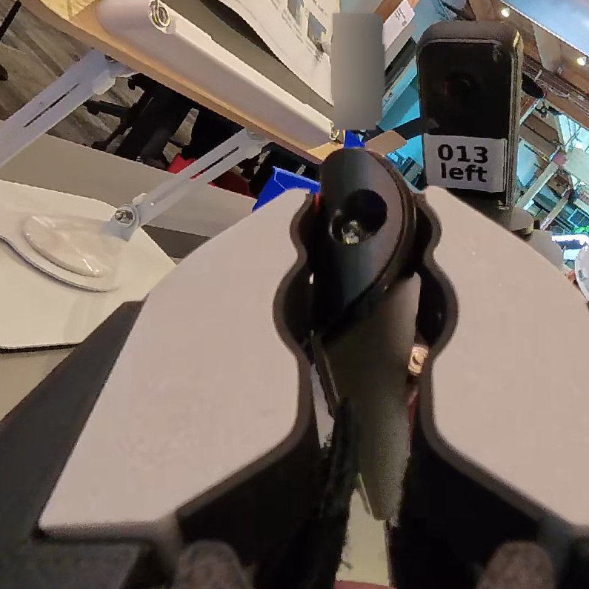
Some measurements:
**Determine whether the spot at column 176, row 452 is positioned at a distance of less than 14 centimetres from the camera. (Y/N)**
Y

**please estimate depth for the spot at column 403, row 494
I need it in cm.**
10.9 centimetres

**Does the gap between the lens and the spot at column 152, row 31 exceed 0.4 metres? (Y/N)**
N

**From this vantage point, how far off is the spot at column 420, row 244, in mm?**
118 millimetres

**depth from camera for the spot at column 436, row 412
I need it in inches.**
2.9 inches

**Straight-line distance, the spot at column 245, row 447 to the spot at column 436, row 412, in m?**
0.024 metres

